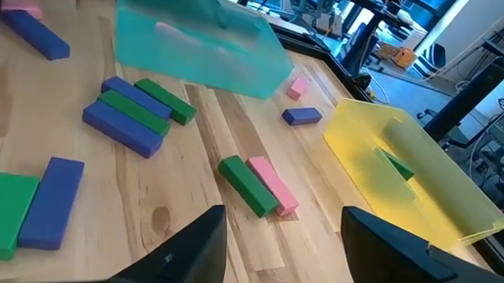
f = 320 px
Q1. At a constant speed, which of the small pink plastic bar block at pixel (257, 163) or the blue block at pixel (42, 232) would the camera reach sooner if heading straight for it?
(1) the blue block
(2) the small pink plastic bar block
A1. 1

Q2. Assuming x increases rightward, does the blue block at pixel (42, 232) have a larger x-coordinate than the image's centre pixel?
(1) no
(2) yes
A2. 1

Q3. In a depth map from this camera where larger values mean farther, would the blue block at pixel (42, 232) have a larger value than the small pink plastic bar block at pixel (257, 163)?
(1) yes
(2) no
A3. 2

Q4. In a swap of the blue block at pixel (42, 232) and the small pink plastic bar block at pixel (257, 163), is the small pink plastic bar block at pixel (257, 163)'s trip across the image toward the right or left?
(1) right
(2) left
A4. 2

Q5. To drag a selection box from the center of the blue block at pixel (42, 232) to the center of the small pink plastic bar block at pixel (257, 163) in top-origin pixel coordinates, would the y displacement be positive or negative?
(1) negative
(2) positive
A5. 1

